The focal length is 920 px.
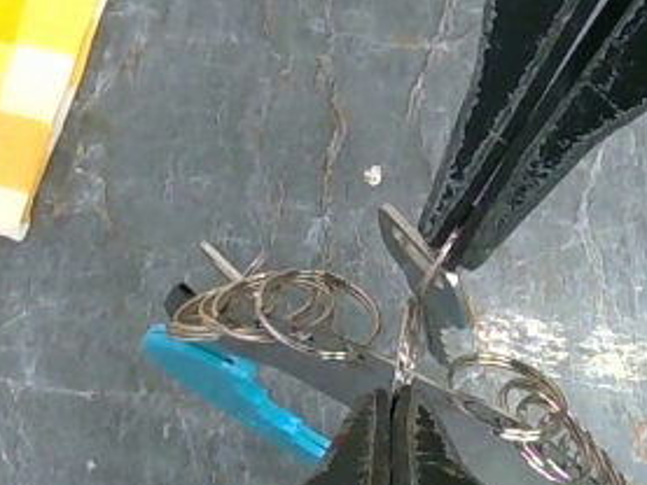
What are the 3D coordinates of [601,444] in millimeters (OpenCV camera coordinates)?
(95, 69, 301)

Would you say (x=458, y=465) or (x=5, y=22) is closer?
(x=458, y=465)

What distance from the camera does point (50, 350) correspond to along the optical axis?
1.007 feet

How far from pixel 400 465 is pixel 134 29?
26.0 cm

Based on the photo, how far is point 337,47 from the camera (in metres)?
0.338

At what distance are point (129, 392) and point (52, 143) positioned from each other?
0.088m

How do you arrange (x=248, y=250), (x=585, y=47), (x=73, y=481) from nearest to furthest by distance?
(x=585, y=47) < (x=73, y=481) < (x=248, y=250)

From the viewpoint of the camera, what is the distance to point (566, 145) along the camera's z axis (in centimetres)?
11.8

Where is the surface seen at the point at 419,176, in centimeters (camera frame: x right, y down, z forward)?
(3.4, -2.3, 32.5)

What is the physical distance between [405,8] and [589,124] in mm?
240

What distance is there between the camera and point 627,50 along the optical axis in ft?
0.338

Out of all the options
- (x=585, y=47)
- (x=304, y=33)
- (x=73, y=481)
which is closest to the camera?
(x=585, y=47)

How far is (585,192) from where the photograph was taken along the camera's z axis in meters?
0.325

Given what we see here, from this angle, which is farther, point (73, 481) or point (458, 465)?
point (73, 481)

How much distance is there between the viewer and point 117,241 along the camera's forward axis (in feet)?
1.040

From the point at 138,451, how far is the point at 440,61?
0.173 m

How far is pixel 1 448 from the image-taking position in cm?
29.9

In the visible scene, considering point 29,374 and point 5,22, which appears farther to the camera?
point 5,22

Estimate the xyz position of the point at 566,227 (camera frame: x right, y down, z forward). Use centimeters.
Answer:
(8.7, -0.5, 32.1)

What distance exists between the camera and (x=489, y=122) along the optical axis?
0.122 meters

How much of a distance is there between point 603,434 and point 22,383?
194 millimetres

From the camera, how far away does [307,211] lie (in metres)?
0.321

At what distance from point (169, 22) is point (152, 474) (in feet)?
0.523
